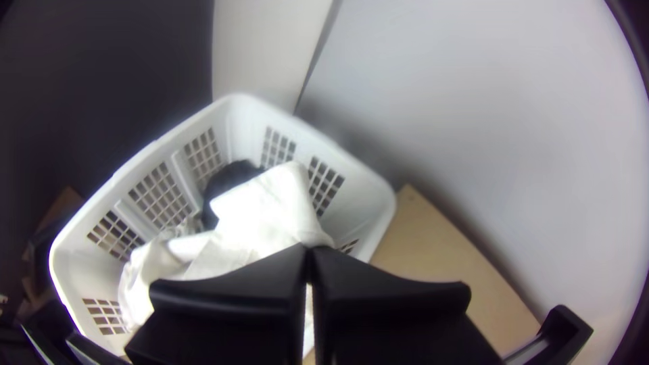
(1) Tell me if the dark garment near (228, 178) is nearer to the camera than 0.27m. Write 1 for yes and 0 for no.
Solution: 0
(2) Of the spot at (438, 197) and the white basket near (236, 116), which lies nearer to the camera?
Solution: white basket near (236, 116)
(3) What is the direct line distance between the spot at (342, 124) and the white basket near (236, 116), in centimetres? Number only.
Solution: 37.6
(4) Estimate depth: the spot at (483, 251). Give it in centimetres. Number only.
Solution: 62.6
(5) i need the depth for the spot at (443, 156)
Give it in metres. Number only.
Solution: 0.569
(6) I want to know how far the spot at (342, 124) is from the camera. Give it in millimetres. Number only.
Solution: 738
